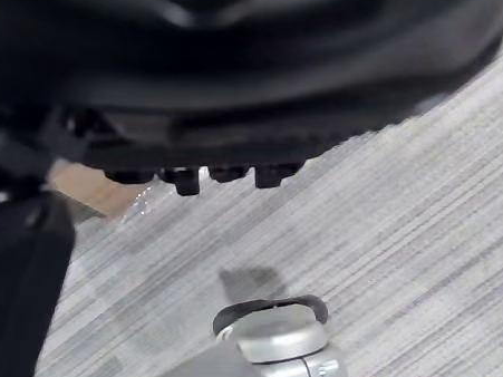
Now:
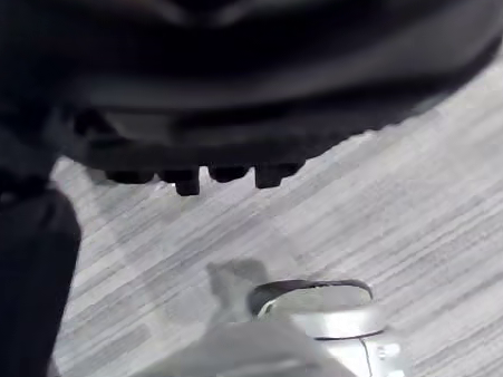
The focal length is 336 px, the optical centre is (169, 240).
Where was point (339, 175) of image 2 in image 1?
[286, 197]
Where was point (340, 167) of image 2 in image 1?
[286, 189]
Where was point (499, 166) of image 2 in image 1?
[431, 176]
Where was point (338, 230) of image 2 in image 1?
[289, 249]
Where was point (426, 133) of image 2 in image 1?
[361, 151]
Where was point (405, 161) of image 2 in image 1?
[344, 178]
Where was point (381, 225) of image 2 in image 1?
[328, 241]
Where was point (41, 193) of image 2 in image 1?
on the gripper
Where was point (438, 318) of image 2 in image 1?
[389, 326]
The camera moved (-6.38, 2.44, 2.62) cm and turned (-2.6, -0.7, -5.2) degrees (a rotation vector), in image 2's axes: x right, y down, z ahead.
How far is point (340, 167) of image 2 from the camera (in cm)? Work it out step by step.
In image 1: (286, 189)
Lens distortion: small
With the camera's turn undone = (286, 189) rotated by (2.6, 0.7, 5.2) degrees = (296, 184)
Parallax in x = 296 − 340 = -44 px
Pixels from centre = 296 − 169 = 127 px
Depth = (focal length × move right − pixels from centre × move ahead) ÷ parallax = (336 × (-6.38) − 127 × 2.62) ÷ (-44) = (-2143.68 − 332.74) ÷ (-44) = -2476.42 ÷ (-44) = 56.3 cm
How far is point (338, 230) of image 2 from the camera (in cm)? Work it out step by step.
In image 1: (289, 249)
Lens distortion: small
With the camera's turn undone = (289, 249) rotated by (2.6, 0.7, 5.2) degrees = (293, 245)
Parallax in x = 293 − 338 = -45 px
Pixels from centre = 293 − 169 = 124 px
Depth = (focal length × move right − pixels from centre × move ahead) ÷ parallax = (336 × (-6.38) − 124 × 2.62) ÷ (-45) = (-2143.68 − 324.88) ÷ (-45) = -2468.56 ÷ (-45) = 54.9 cm
